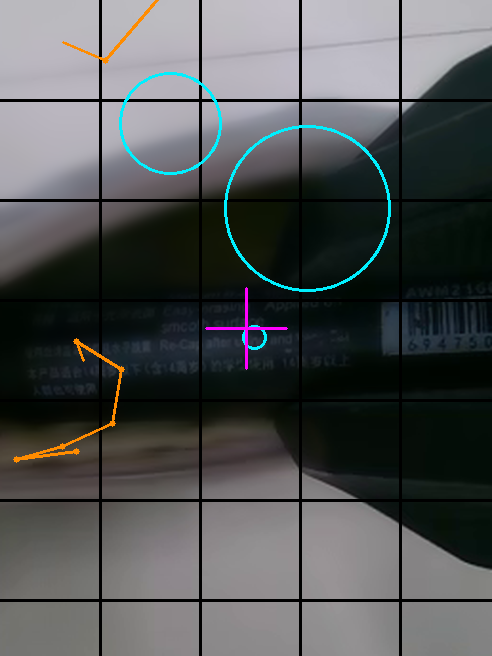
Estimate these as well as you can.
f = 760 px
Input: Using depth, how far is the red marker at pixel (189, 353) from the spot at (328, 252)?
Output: about 22 millimeters
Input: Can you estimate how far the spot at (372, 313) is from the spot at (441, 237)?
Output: about 18 millimeters
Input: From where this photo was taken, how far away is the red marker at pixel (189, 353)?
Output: about 92 millimeters
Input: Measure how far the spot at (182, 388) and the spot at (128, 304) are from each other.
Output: about 13 millimeters
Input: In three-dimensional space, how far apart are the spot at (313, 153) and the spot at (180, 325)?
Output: about 26 millimeters
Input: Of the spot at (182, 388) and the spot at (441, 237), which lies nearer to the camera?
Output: the spot at (441, 237)
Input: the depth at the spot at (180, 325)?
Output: about 93 millimeters
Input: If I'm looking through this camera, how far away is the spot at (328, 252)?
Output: about 82 millimeters
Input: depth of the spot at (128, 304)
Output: about 95 millimeters
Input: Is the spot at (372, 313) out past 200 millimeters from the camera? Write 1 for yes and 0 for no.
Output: 0
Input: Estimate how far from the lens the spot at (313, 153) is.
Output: about 94 millimeters
